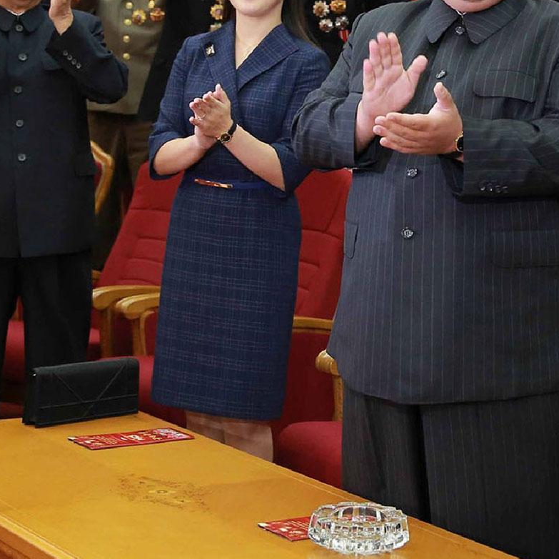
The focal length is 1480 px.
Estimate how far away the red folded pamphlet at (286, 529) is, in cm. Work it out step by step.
Edges: (258, 526), (309, 520)
Physical size ≈ 6.4 cm
Size in pixels = √((309 − 258)² + (526 − 520)²) = 51 px
Distance = focal length × physical size ÷ size in pixels = 1480 × 6.4 ÷ 51 = 185.7 cm
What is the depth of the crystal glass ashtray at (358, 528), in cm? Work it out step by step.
Edges: (307, 529), (409, 529)
Physical size ≈ 12.3 cm
Size in pixels = 409 − 307 = 102 px
Distance = focal length × physical size ÷ size in pixels = 1480 × 12.3 ÷ 102 = 178.5 cm
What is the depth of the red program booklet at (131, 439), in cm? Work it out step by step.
Edges: (74, 443), (190, 433)
Physical size ≈ 18.2 cm
Size in pixels = √((190 − 74)² + (443 − 433)²) = 116 px
Distance = focal length × physical size ÷ size in pixels = 1480 × 18.2 ÷ 116 = 232.2 cm
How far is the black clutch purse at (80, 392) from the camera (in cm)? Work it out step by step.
Edges: (25, 399), (139, 384)
Physical size ≈ 18.9 cm
Size in pixels = √((139 − 25)² + (399 − 384)²) = 115 px
Distance = focal length × physical size ÷ size in pixels = 1480 × 18.9 ÷ 115 = 243.2 cm
